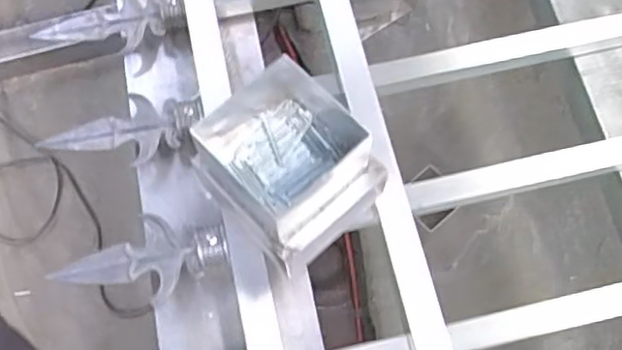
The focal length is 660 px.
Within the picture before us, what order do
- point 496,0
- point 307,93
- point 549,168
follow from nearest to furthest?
point 307,93
point 549,168
point 496,0

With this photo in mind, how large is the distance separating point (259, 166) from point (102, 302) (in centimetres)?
82.4

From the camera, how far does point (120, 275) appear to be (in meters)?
0.599

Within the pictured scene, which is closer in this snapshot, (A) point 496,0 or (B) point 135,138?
(B) point 135,138

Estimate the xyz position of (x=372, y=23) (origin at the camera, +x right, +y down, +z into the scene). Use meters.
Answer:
(0.132, -0.326, 1.426)

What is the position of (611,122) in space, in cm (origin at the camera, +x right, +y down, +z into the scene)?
(31.1, -5.5, 68.6)

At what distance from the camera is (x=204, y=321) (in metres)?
0.612

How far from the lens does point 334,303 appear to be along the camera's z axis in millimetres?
1232

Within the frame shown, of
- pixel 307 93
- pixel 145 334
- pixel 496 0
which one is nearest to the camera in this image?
pixel 307 93

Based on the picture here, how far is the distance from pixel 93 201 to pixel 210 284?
0.804 metres

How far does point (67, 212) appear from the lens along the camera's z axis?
1324mm

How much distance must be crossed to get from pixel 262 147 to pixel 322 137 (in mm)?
52

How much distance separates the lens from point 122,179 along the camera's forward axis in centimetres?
136.8

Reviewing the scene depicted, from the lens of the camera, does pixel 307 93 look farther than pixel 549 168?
No

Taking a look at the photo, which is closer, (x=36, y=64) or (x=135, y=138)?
(x=135, y=138)

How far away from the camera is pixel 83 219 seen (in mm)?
1321

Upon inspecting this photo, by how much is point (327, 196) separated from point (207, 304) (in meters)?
0.168

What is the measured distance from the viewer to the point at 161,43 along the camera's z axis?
2.300ft

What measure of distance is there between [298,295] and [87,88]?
36.96 inches

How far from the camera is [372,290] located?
1.252m

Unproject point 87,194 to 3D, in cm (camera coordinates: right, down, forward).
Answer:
(-45.3, 4.0, 134.6)

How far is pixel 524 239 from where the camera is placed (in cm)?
132.9

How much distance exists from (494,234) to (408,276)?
781 millimetres
